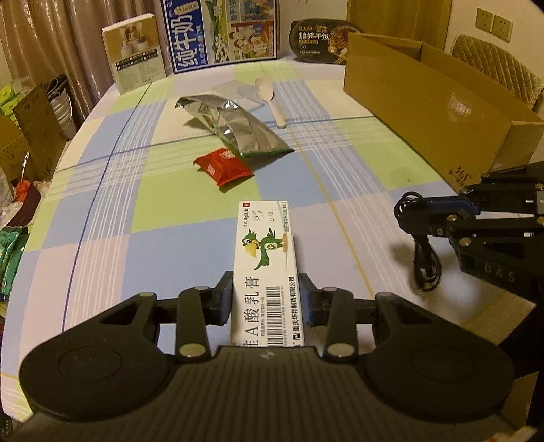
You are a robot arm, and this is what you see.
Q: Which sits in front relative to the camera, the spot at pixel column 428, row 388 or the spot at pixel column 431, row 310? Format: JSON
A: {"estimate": "spot at pixel column 428, row 388"}
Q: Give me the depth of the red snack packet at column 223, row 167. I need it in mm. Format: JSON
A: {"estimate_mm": 279}
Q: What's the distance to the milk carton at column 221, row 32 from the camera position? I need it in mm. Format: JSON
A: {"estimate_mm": 500}
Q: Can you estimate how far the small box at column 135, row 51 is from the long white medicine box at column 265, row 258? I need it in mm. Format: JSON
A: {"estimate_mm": 604}
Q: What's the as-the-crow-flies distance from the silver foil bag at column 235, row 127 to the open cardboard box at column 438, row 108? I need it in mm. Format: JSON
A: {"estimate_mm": 263}
